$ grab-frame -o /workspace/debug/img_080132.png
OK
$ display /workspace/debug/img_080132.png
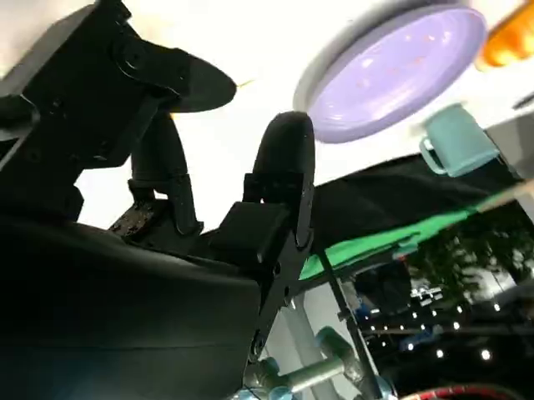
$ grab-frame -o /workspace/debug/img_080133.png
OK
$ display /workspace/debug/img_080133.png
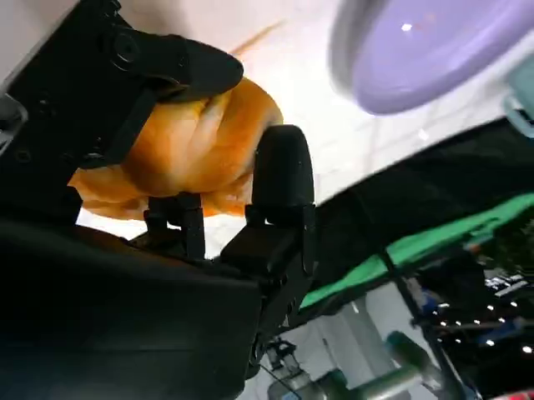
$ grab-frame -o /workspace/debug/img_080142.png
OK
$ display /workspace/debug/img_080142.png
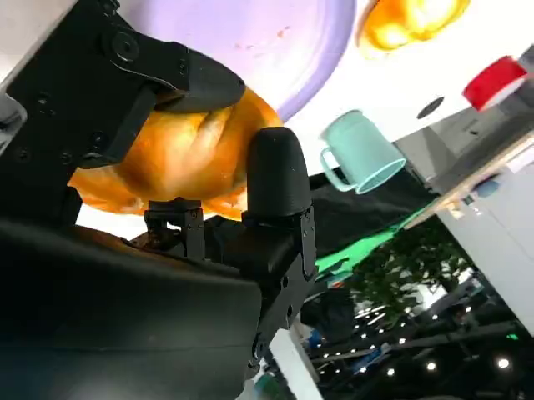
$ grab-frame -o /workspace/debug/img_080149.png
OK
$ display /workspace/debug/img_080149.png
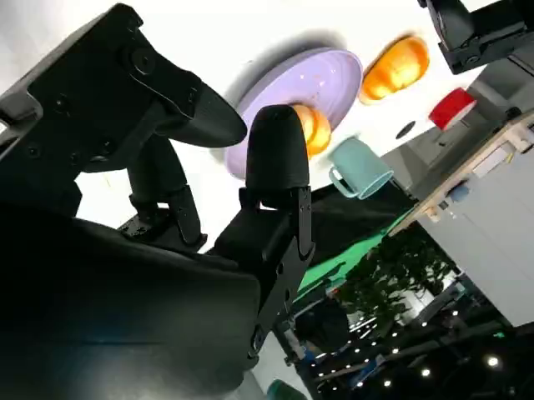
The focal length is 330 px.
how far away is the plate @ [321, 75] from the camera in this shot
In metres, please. Around 0.38 meters
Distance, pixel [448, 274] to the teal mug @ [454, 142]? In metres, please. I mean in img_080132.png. Around 4.18 meters
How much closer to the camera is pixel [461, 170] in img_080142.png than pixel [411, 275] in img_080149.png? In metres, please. 2.27 meters
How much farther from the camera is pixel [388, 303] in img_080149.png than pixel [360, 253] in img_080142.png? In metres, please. 3.13 meters
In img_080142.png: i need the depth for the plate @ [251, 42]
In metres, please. Around 0.25 meters
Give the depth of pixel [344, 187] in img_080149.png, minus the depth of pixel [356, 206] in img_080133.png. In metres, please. -0.28 meters
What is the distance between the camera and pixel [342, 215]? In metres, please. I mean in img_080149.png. Around 1.15 meters
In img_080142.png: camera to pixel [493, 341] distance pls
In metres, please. Around 4.35 meters
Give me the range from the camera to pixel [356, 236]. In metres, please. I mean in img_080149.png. Around 1.13 meters
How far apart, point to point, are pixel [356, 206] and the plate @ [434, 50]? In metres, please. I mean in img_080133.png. Around 0.59 meters
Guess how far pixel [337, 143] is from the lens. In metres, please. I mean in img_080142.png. Around 0.45 meters
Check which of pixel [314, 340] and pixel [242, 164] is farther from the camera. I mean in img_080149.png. Pixel [314, 340]
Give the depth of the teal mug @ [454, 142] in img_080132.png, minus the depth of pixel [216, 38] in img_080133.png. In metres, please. 0.32 meters
